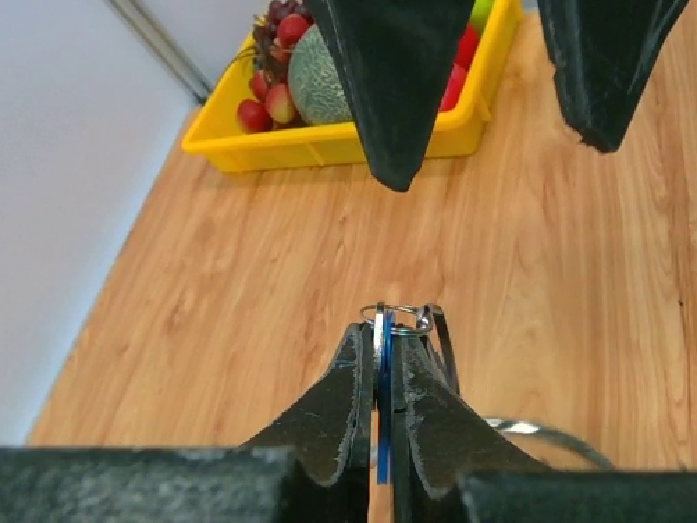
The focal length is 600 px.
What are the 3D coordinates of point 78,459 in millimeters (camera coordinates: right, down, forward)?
(-15, 11, 35)

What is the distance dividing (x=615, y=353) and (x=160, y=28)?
0.774 metres

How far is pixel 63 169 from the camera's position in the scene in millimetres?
757

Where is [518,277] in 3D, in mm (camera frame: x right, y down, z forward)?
(134, 13, 465)

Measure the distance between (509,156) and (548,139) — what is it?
1.46 inches

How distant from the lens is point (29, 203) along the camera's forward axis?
715mm

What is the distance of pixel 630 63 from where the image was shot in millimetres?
121

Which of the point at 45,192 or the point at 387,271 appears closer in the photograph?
the point at 387,271

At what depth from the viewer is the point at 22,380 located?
2.246ft

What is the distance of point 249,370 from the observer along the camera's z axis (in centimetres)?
55.2

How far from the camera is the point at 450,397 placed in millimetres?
97

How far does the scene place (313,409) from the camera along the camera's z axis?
9.2 cm

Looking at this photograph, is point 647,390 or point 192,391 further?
point 192,391

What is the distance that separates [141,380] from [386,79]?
524 mm

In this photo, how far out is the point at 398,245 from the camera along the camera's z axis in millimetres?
550

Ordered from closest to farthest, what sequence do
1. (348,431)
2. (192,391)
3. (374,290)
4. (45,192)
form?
1. (348,431)
2. (374,290)
3. (192,391)
4. (45,192)

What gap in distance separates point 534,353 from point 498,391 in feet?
0.123

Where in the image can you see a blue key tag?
(384, 409)
